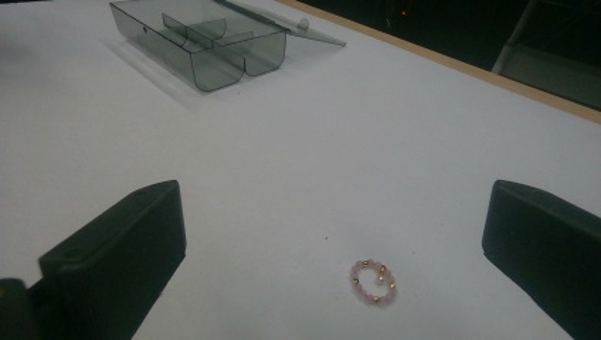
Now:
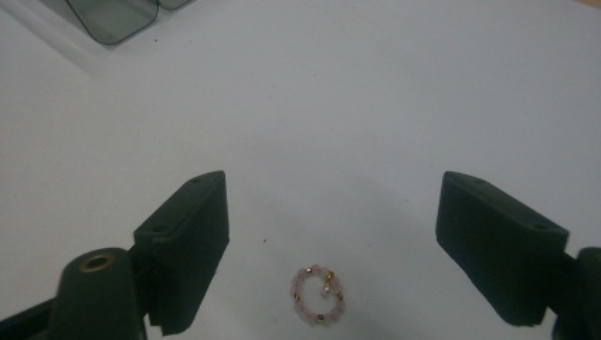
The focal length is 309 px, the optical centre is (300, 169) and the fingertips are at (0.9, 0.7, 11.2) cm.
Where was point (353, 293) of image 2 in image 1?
[402, 287]
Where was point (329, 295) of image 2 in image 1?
[383, 283]
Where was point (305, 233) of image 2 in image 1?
[360, 235]
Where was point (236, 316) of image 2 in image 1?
[301, 291]
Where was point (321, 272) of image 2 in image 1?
[375, 266]
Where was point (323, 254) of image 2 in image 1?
[376, 252]
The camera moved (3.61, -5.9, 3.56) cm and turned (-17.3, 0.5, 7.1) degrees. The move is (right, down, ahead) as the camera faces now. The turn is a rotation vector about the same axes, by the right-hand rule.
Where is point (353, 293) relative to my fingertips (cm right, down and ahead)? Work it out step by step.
In image 1: (402, 287)
Lens distortion: small
Corrected for the turn = (402, 287) rotated by (17.3, -0.5, -7.1) degrees = (401, 176)
Parallax in y = 176 - 293 = -117 px
Pixels from centre = 176 - 169 = 7 px
Depth = (focal length * move down - pixels from centre * move ahead) / parallax = (309 * (-5.9) - 7 * 3.56) / (-117) = (-1823.1 - 24.92) / (-117) = -1848.02 / (-117) = 15.8 cm
Right of the camera = (x - centre x) * depth / focal length = (353 - 300) * 15.8 / 309 = 2.7 cm
Down from the camera = (y - centre y) * depth / focal length = (293 - 169) * 15.8 / 309 = 6.3 cm
Offset = (right, down, depth) - fingertips = (2.7, 6.3, 15.8) - (0.9, 0.7, 11.2) = (1.8, 5.6, 4.6) cm
Is that point where the fingertips would close? no
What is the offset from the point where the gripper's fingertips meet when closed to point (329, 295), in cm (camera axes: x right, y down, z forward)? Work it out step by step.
In image 1: (383, 283)
Lens distortion: small
Corrected for the turn = (383, 283) rotated by (17.3, -0.5, -7.1) degrees = (383, 175)
Parallax in y = 175 - 295 = -120 px
Pixels from centre = 175 - 169 = 6 px
Depth = (focal length * move down - pixels from centre * move ahead) / parallax = (309 * (-5.9) - 6 * 3.56) / (-120) = (-1823.1 - 21.36) / (-120) = -1844.46 / (-120) = 15.4 cm
Right of the camera = (x - centre x) * depth / focal length = (329 - 300) * 15.4 / 309 = 1.4 cm
Down from the camera = (y - centre y) * depth / focal length = (295 - 169) * 15.4 / 309 = 6.3 cm
Offset = (right, down, depth) - fingertips = (1.4, 6.3, 15.4) - (0.9, 0.7, 11.2) = (0.5, 5.6, 4.2) cm
Is that point where the fingertips would close? no
